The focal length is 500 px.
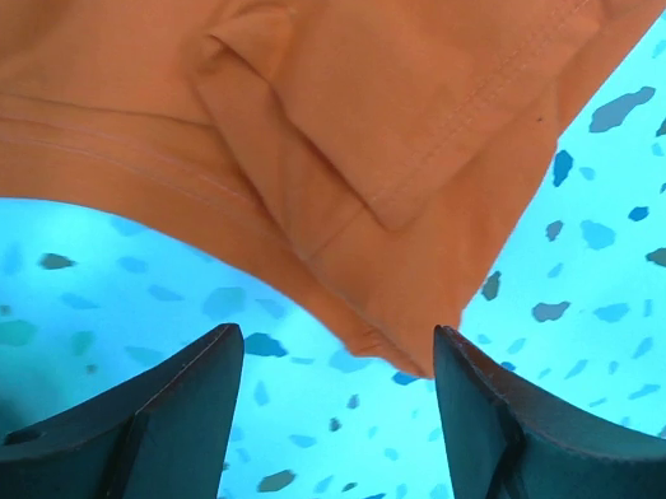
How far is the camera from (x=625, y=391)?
26.6 cm

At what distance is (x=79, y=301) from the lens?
21.2 cm

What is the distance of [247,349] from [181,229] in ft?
0.21

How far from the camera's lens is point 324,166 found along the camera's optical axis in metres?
0.18

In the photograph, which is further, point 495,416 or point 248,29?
point 248,29

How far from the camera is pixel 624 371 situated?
0.852 ft

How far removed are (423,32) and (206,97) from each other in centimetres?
7.7

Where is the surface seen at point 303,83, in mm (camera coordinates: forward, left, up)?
(168, 10, 56)

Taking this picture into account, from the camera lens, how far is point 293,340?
0.23 meters

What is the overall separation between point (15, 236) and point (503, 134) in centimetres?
19.1

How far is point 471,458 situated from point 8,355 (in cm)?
20.5

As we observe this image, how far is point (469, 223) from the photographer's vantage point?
7.81 inches

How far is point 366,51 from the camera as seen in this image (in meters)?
0.16

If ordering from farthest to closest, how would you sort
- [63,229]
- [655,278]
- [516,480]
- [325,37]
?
[655,278]
[63,229]
[325,37]
[516,480]

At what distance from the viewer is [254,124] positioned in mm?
178

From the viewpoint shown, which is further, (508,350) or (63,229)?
(508,350)

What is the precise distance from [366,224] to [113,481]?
13.0 centimetres

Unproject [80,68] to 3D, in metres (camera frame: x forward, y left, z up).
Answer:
(0.172, 0.085, 0.061)

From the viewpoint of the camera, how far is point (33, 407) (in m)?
0.23

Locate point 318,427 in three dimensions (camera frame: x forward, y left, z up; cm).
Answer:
(25.1, 0.7, -9.0)

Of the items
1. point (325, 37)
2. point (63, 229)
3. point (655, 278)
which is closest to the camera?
point (325, 37)

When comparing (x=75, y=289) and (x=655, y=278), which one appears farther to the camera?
(x=655, y=278)

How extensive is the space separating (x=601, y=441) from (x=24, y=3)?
188mm
